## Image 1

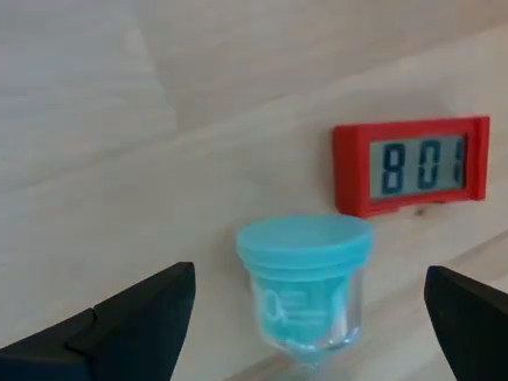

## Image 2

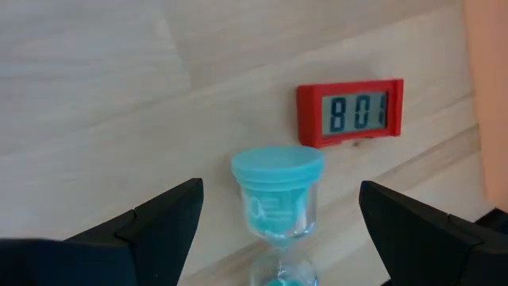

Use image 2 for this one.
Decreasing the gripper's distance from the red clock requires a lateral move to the right.
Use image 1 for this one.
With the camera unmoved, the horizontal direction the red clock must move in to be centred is left.
